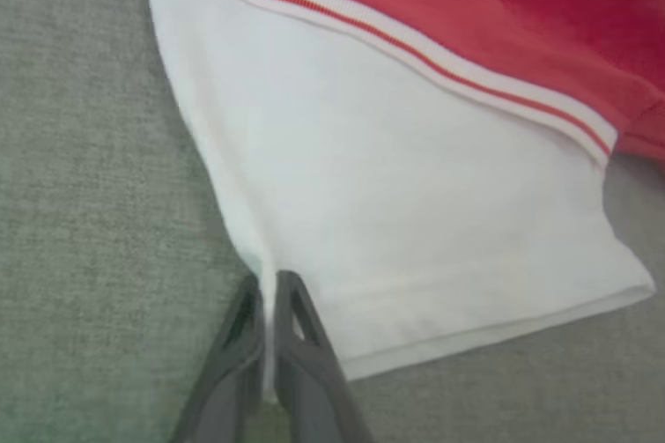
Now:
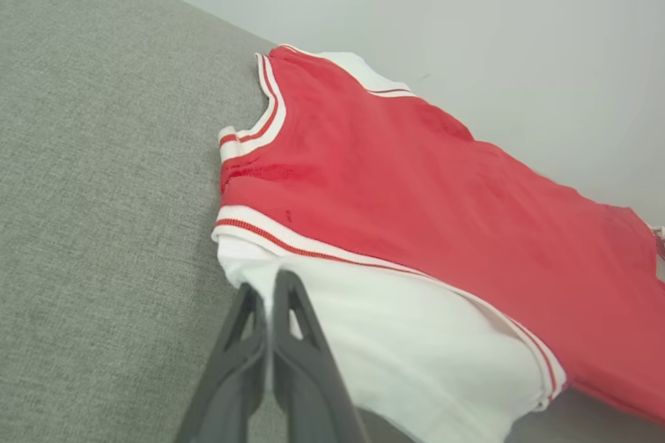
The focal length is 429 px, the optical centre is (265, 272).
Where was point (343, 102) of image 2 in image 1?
out of view
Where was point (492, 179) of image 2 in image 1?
out of view
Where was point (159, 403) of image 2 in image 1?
out of view
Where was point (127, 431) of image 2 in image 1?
out of view
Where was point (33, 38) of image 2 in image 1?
out of view
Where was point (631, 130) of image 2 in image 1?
out of view
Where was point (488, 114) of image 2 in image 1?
out of view
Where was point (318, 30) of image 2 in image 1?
out of view
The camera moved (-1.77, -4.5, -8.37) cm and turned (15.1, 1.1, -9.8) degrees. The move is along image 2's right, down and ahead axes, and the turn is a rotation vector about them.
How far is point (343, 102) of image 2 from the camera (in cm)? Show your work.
Same point in image 1: out of view, so can't triangulate
Depth ~ 33.7 cm
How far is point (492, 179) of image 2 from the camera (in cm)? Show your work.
Same point in image 1: out of view, so can't triangulate
Depth ~ 36.8 cm
